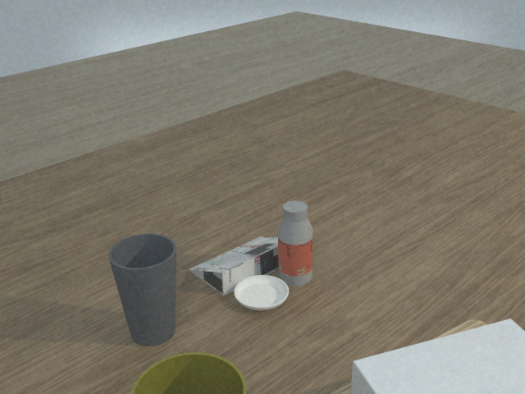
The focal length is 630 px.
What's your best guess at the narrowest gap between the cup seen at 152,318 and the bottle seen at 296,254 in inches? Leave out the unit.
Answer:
6
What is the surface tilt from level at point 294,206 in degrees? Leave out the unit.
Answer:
0
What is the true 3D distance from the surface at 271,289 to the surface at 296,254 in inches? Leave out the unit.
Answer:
2
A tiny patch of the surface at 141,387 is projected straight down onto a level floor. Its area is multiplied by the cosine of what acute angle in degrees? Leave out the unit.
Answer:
89
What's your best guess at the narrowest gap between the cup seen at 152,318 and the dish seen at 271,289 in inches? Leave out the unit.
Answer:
3
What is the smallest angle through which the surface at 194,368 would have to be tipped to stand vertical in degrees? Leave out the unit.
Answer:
0
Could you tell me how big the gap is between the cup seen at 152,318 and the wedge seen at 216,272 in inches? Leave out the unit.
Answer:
3
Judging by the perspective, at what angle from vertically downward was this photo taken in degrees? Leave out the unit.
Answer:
63
